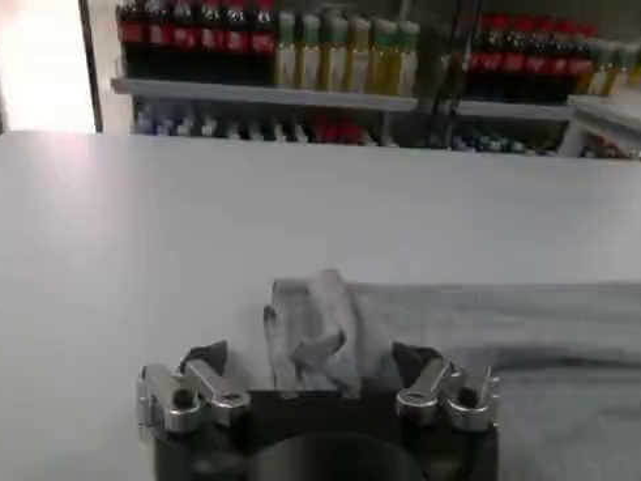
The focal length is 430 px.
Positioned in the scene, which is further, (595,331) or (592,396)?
(595,331)

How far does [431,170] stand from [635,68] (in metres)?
1.30

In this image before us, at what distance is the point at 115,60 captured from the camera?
3.873ft

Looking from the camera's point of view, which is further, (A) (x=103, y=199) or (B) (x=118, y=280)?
(A) (x=103, y=199)

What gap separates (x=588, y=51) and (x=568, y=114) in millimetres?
192

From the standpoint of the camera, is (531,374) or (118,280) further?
(118,280)

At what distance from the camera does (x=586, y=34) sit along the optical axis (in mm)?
1395

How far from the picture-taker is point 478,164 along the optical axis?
0.58 m

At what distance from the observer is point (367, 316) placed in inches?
10.00

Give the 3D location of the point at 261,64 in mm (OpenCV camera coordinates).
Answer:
(-173, -511, 1250)

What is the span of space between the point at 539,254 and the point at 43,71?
2.00m

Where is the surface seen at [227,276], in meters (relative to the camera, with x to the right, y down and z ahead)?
(-0.063, 0.024, 0.288)

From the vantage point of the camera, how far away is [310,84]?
1.27 m

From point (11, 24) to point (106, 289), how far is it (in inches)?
76.31

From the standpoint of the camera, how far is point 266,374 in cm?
21.2

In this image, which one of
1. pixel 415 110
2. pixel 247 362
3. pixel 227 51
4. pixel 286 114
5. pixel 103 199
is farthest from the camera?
pixel 286 114

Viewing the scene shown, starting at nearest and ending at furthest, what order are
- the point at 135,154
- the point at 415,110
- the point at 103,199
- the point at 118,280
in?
the point at 118,280 < the point at 103,199 < the point at 135,154 < the point at 415,110

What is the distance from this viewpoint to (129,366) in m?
0.21

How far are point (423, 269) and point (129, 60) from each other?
117.5cm

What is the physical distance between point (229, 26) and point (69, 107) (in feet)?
3.37

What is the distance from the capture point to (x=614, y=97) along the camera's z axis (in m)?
1.18

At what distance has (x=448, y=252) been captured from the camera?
0.36 metres

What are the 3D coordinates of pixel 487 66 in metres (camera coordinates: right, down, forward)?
(0.499, -0.524, 1.341)
